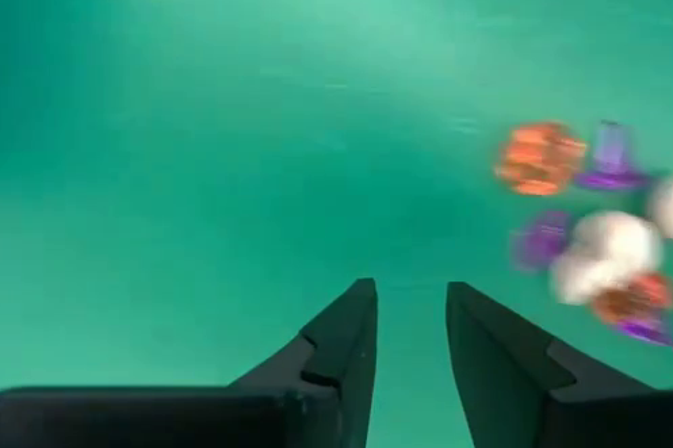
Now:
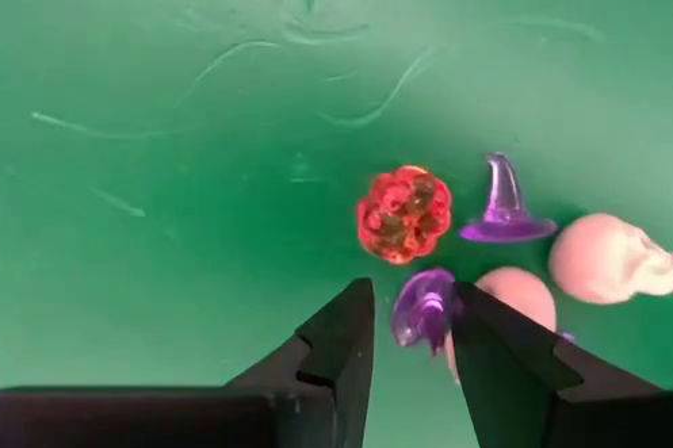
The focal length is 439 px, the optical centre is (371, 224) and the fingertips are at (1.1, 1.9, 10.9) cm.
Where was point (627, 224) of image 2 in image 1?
out of view
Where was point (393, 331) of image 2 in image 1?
[516, 257]
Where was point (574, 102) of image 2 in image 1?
out of view
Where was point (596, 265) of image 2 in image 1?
out of view
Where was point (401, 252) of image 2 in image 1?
[532, 187]
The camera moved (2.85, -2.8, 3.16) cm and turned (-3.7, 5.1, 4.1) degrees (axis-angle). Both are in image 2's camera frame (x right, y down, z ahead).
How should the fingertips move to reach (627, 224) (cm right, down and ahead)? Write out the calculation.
In image 1: out of view, so can't triangulate
Estimated depth ≈ 10.4 cm
Right of the camera = (x - centre x) × depth / focal length = (627 - 371) × 10.4 / 439 = 6.1 cm
Down from the camera = (y - centre y) × depth / focal length = (224 - 224) × 10.4 / 439 = 0.0 cm
From the fingertips = (right, down, depth) - fingertips = (6.1, 0.0, 10.4) - (1.1, 1.9, 10.9) = (5.0, -1.9, -0.5) cm
Between the fingers? no
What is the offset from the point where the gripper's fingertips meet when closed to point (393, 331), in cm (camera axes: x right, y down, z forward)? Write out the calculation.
In image 1: (516, 257)
Lens distortion: small
Without the rotation = (516, 257) rotated by (3.7, -5.1, -4.1) degrees = (474, 219)
Disparity in y = 219 - 331 = -112 px
Pixels from centre = 219 - 224 = -5 px
Depth = (focal length × move down - pixels from centre × move ahead) / disparity = (439 × (-2.8) - (-5) × 3.16) / (-112) = (-1229.2 - (-15.8)) / (-112) = -1213.4 / (-112) = 10.8 cm
Right of the camera = (x - centre x) × depth / focal length = (393 - 371) × 10.8 / 439 = 0.5 cm
Down from the camera = (y - centre y) × depth / focal length = (331 - 224) × 10.8 / 439 = 2.6 cm
From the fingertips = (right, down, depth) - fingertips = (0.5, 2.6, 10.8) - (1.1, 1.9, 10.9) = (-0.6, 0.7, -0.1) cm
Between the fingers? yes
